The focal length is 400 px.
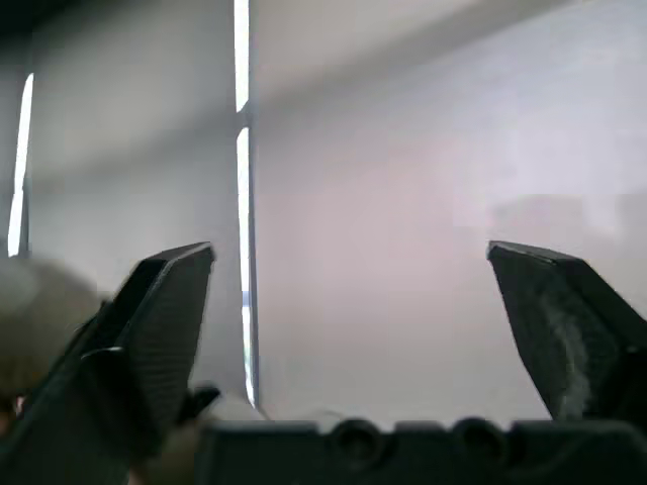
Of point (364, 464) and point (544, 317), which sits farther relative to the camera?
point (544, 317)

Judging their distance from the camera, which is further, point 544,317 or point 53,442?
point 544,317

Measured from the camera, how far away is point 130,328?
0.209ft

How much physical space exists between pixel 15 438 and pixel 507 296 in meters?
0.094

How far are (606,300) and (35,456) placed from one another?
0.295 feet

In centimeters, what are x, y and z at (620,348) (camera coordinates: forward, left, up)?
(6.1, -4.6, -1.6)

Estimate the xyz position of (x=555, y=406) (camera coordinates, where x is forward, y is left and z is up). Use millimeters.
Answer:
(73, -43, -31)

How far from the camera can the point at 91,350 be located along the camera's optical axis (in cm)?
6.1

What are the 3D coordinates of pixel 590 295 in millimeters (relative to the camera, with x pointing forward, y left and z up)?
(68, -46, -9)

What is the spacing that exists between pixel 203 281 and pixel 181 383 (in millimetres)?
26

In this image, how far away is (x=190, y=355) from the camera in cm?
8.5

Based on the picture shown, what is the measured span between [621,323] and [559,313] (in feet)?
0.036

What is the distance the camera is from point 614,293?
0.069 meters

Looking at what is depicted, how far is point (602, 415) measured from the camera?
0.208 ft

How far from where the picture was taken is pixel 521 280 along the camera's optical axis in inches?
3.42

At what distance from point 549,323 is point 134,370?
0.076 meters

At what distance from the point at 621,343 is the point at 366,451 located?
0.043 metres

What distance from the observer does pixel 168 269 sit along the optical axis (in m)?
0.078

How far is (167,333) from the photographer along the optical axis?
2.91 inches

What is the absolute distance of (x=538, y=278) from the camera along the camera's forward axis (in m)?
0.080
